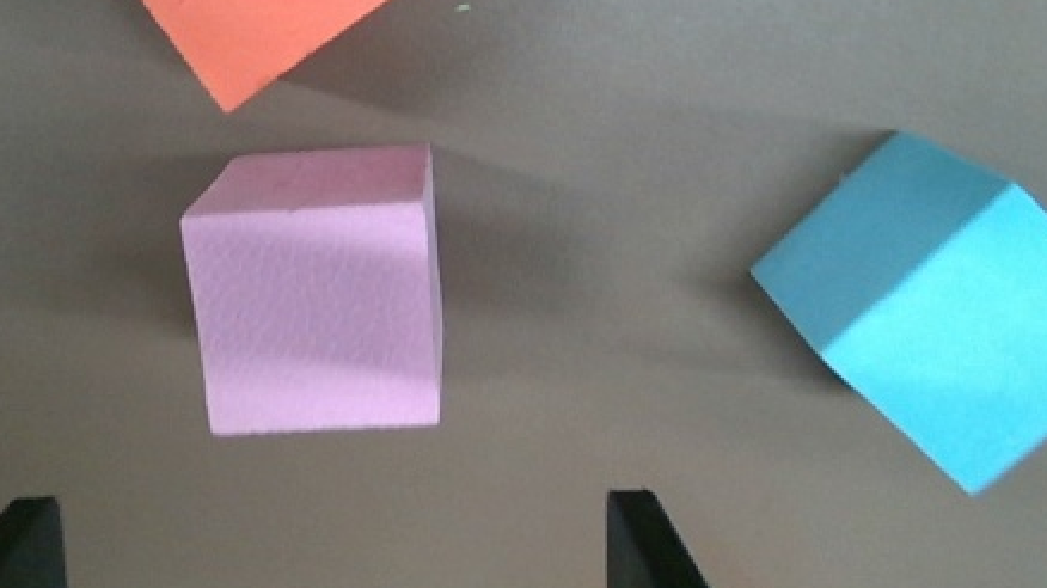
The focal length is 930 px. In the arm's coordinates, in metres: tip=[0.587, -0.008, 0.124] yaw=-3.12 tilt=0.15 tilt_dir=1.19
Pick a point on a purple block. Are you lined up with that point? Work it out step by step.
Purple block: pixel (309, 247)
Going straight down, the gripper lands at: (366, 344)
Gap right in the image ≈ -0.013 m
Gap up in the image ≈ 0.025 m
Image right, in the arm's axes = (cos(yaw), sin(yaw)) = (cos(-3.12), sin(-3.12)) = (-1.000, -0.022)
Image up, in the arm's axes = (-sin(yaw), cos(yaw)) = (0.022, -1.000)
Move = gap right * image right + gap up * image up = -0.013 * (-1.000, -0.022) + 0.025 * (0.022, -1.000) = (0.014, -0.025) m
New position = tip + move = (0.587, -0.008) + (0.014, -0.025) = (0.601, -0.033) m
Length of the move = sqrt(0.014^2 + (-0.025)^2) = 0.029 m
Lined up (within 0.02 m)? 0.029 >= 0.02, so no
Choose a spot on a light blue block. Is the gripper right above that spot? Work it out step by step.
Light blue block: pixel (931, 283)
Going straight down, the gripper lands at: (366, 344)
Gap right in the image ≈ 0.135 m
Gap up in the image ≈ 0.015 m
Image right, in the arm's axes = (cos(yaw), sin(yaw)) = (cos(-3.12), sin(-3.12)) = (-1.000, -0.022)
Image up, in the arm's axes = (-sin(yaw), cos(yaw)) = (0.022, -1.000)
Move = gap right * image right + gap up * image up = 0.135 * (-1.000, -0.022) + 0.015 * (0.022, -1.000) = (-0.135, -0.018) m
New position = tip + move = (0.587, -0.008) + (-0.135, -0.018) = (0.452, -0.026) m
Length of the move = sqrt((-0.135)^2 + (-0.018)^2) = 0.136 m
Lined up (within 0.02 m)? 0.136 >= 0.02, so no
